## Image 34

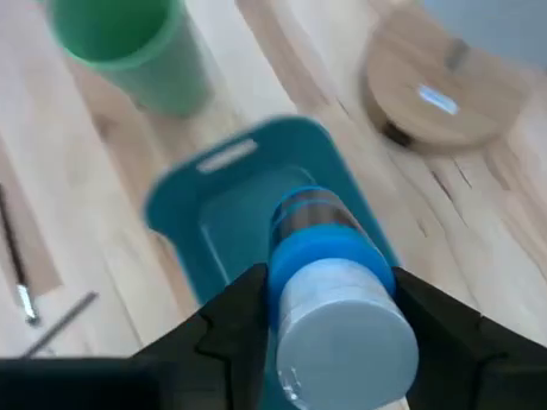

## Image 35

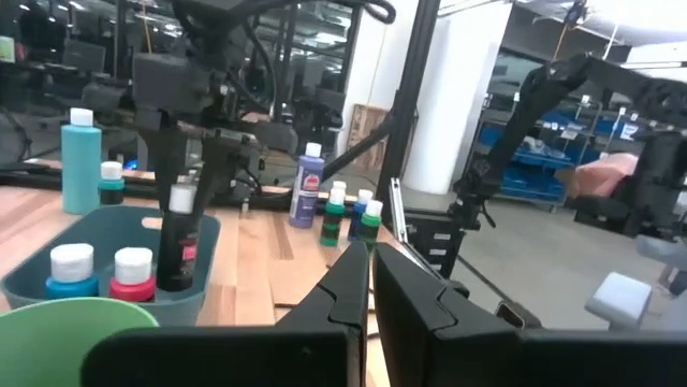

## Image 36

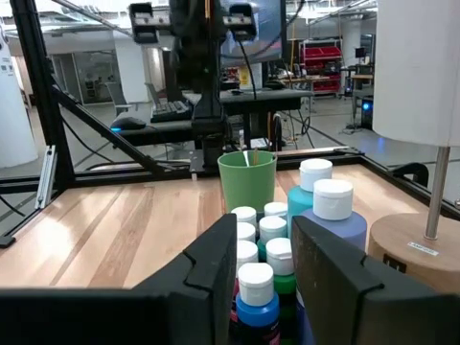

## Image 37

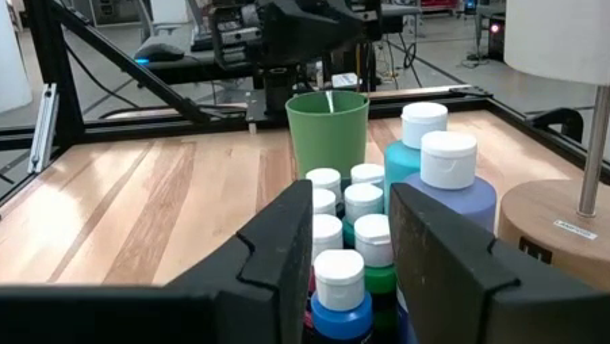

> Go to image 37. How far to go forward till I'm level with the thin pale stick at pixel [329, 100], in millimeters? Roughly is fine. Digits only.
365
